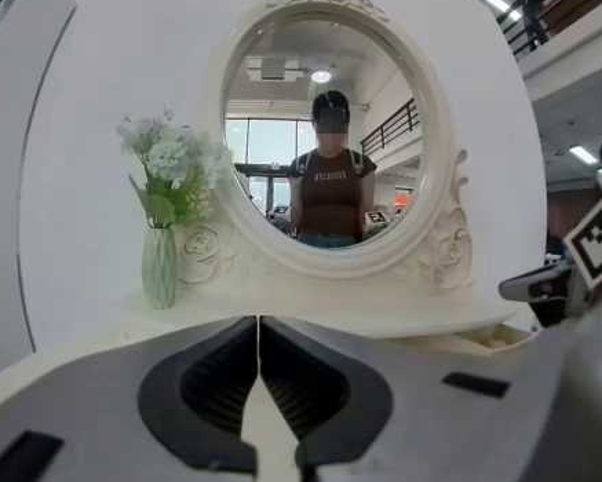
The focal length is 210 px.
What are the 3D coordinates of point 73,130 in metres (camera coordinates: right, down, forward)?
(-0.600, -0.287, 0.297)

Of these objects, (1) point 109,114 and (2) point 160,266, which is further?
(1) point 109,114

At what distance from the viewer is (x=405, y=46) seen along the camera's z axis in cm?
35.0

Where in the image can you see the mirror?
[328,127]

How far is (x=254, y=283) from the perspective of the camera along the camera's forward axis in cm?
37.8

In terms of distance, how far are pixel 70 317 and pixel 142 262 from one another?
476 mm

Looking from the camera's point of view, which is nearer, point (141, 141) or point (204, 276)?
point (141, 141)

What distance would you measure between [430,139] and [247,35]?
45.6cm

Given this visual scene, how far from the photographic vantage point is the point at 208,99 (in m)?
0.306

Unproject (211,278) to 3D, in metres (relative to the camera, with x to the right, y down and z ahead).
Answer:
(-0.163, 0.075, 0.363)

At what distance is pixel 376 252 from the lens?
387mm

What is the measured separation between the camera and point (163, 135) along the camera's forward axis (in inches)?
7.06

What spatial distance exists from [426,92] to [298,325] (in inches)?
21.51

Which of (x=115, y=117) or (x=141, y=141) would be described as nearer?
(x=141, y=141)

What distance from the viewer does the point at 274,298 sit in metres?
0.384

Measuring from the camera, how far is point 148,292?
0.823 ft

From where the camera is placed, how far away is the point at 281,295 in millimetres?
387

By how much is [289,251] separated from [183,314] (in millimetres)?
201
